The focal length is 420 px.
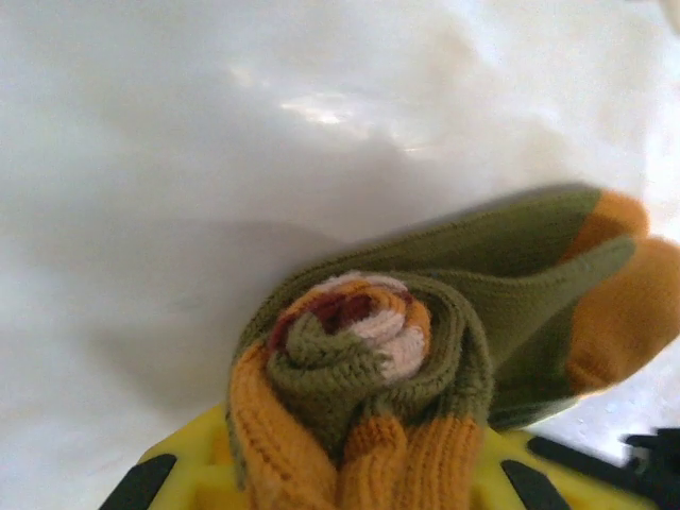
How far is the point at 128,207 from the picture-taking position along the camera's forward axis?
0.232ft

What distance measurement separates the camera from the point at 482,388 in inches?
3.04

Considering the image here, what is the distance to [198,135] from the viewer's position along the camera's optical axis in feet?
0.23

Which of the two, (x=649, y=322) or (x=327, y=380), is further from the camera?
(x=649, y=322)

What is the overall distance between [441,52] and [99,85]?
0.197 feet

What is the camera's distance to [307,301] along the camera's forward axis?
0.08 meters

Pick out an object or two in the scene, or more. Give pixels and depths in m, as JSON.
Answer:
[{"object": "olive-green sock", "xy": [351, 344], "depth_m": 0.072}]

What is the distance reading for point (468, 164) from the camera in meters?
0.09

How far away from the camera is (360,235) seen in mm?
92

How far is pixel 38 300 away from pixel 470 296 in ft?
0.29

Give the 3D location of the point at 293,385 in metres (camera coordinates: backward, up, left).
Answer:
(-0.070, -0.021, 0.007)

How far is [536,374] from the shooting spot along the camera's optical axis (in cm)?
12.0

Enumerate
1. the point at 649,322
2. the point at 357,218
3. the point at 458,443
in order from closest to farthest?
the point at 458,443, the point at 357,218, the point at 649,322

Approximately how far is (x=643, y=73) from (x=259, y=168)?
0.10 m

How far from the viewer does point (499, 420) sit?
114 mm

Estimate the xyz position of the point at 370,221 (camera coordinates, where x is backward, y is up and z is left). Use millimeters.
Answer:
(-91, 8, -8)

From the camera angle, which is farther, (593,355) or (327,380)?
(593,355)

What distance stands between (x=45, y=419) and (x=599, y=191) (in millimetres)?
144
